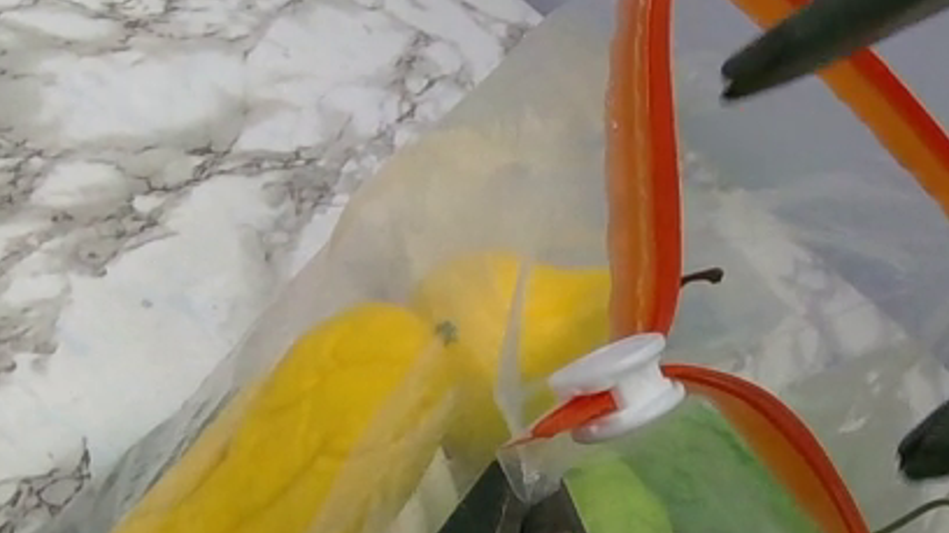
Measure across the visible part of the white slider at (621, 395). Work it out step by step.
True size ≈ 1.2 cm
Edge pixels: (600, 347), (636, 426)
Apparent size = √((636 − 600)² + (426 − 347)²) = 87 px
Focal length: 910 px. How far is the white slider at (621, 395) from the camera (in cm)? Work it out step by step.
Depth = focal length × true size ÷ apparent size = 910 × 1.2 ÷ 87 = 12.6 cm
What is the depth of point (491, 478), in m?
0.137
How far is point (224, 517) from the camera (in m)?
0.216
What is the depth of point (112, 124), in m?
0.419
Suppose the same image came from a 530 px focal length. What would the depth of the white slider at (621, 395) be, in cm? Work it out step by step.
Depth = focal length × true size ÷ apparent size = 530 × 1.2 ÷ 87 = 7.3 cm
